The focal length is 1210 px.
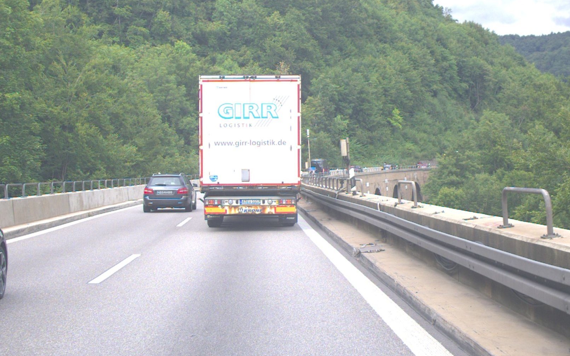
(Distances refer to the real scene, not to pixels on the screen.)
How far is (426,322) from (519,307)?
135 centimetres

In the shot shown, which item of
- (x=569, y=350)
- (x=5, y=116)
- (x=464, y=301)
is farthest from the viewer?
(x=5, y=116)

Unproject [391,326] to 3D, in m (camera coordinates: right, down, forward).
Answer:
(1.08, 1.49, 12.27)

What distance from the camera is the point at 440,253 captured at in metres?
15.3

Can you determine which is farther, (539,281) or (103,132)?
(103,132)

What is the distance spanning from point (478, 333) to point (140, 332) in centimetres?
333

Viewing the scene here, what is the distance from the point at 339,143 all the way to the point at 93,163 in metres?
46.5

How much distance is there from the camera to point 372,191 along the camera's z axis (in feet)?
92.3

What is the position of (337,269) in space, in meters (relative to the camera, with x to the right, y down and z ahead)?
(0.85, 1.47, 19.76)

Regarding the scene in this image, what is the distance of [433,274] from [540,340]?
647 cm

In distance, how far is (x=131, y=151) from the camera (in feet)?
257

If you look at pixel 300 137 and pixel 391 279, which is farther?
pixel 300 137

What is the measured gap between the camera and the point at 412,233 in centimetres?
1906

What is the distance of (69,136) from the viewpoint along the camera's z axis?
7373 cm

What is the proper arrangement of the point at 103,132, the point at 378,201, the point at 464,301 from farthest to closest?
the point at 103,132
the point at 378,201
the point at 464,301

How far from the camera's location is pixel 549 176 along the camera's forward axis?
37.5m

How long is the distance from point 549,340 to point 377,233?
16.3 metres

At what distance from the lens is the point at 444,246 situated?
15180 millimetres

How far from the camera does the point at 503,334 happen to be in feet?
34.0

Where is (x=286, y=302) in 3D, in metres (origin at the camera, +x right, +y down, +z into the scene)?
(0.02, 1.50, 14.67)

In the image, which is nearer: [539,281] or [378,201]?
[539,281]

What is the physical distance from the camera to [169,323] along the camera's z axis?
1258 cm

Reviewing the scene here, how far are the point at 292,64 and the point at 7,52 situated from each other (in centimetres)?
3545
